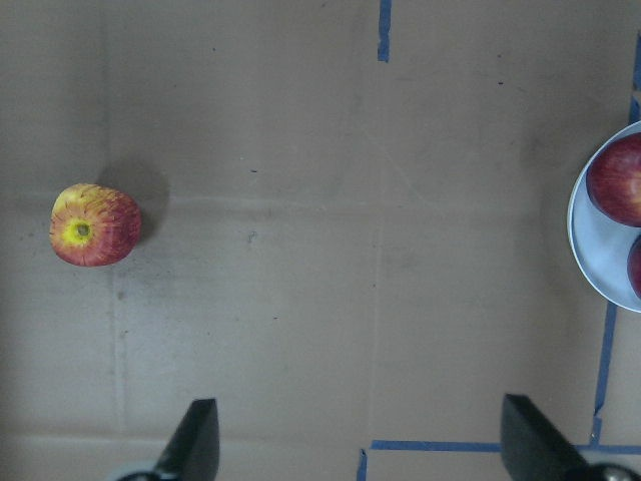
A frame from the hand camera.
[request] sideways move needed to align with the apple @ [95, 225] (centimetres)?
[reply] left 19.5 cm
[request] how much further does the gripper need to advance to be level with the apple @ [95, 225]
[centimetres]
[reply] approximately 21.5 cm
